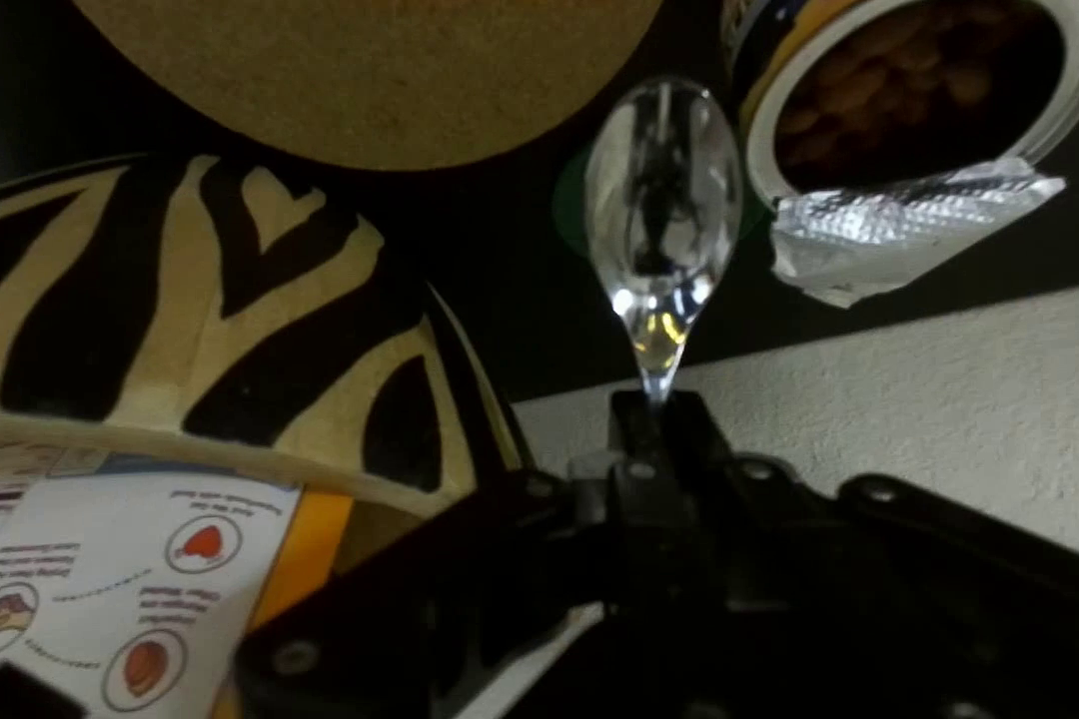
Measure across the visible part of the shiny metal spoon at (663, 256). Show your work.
Real size ≈ 6.9 cm
Edges: (663, 78), (663, 402)
Size in the image = 402 - 78 = 324 px
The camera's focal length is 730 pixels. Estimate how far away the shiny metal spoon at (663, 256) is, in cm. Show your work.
Distance from the camera = focal length × real size / size in the image = 730 × 6.9 / 324 = 15.5 cm
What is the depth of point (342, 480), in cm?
16.4
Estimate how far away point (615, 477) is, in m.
0.13
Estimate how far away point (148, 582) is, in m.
0.15
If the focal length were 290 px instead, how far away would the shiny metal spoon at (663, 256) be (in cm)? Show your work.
Distance from the camera = focal length × real size / size in the image = 290 × 6.9 / 324 = 6.2 cm
